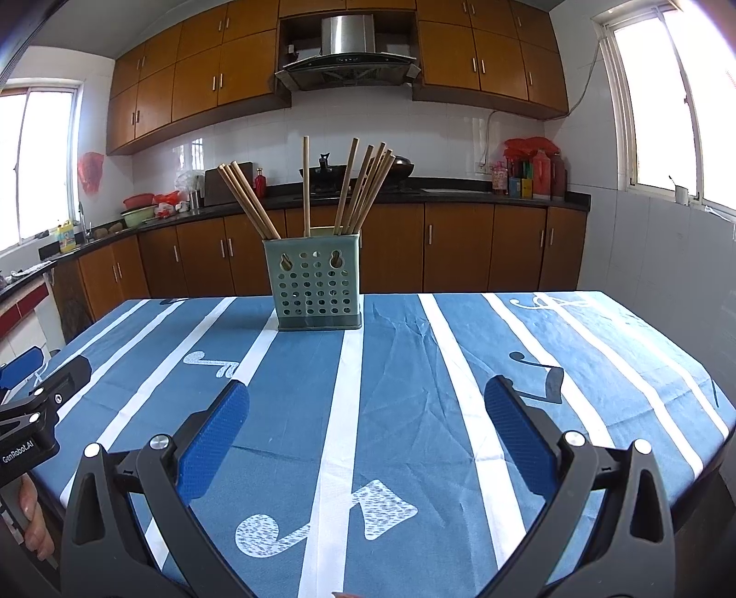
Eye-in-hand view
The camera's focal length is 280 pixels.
distance from the pale green perforated utensil holder seen at (314,282) to the surface at (538,499) is roughly 0.38 m
Between the surface at (217,237) and the pale green perforated utensil holder seen at (314,282), the one that lies farther from the camera is the surface at (217,237).
Comparing the surface at (318,459) and the surface at (363,140), the more distant object is the surface at (363,140).
From the lens, the surface at (197,272) is about 1.62 m away.
The depth of the surface at (538,499) is 0.16 m.
